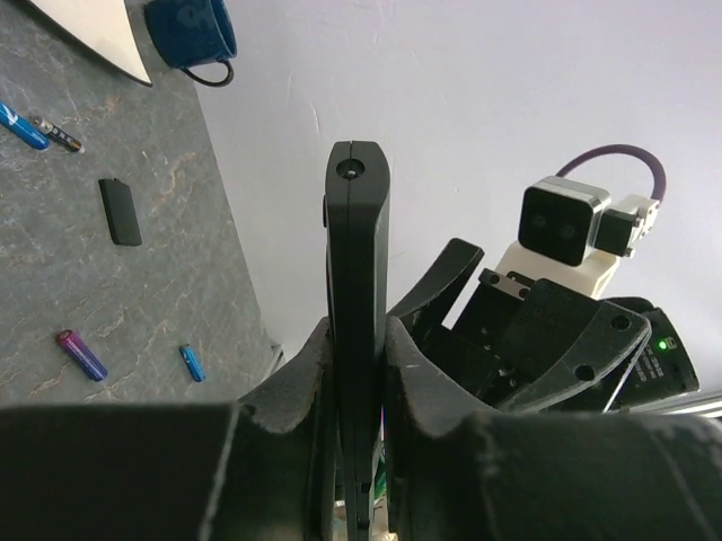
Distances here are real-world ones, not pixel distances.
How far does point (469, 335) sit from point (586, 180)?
611 mm

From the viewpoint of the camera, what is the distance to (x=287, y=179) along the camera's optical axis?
0.736m

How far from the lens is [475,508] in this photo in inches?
1.31

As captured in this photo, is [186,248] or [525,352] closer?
[525,352]

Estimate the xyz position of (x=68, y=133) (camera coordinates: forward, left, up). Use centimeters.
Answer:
(34.4, 23.6, 10.9)

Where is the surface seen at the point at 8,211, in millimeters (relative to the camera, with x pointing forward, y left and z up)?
(269, 221, 37)

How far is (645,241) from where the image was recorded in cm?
77.3

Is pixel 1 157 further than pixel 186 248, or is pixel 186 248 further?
pixel 186 248

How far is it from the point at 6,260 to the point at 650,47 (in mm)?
878

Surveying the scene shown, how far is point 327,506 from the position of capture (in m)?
0.098

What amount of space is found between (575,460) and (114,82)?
0.521 m

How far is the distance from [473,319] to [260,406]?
8.09 inches

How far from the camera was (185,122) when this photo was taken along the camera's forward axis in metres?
0.599

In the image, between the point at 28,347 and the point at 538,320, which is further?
the point at 28,347

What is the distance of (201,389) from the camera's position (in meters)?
0.465

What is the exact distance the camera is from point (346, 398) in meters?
0.111

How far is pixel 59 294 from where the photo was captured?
0.295 meters

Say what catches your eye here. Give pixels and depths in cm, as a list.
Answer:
- small black cover plate (120, 211): 38.3 cm
- remote (359, 259): 8.7 cm
